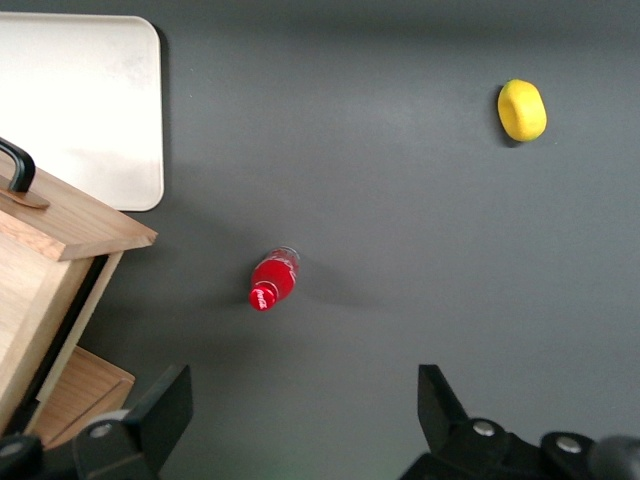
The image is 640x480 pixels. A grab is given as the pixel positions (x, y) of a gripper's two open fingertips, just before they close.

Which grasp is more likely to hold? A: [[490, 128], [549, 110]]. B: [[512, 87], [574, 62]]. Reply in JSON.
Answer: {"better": "A", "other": "finger_hits_object"}

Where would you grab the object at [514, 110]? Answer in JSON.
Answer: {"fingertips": [[515, 144], [523, 78]]}

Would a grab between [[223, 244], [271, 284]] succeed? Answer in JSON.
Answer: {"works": false, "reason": "finger_hits_object"}

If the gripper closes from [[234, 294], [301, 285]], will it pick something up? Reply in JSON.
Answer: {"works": true}

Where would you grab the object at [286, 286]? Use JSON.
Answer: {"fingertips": [[249, 275], [291, 299]]}

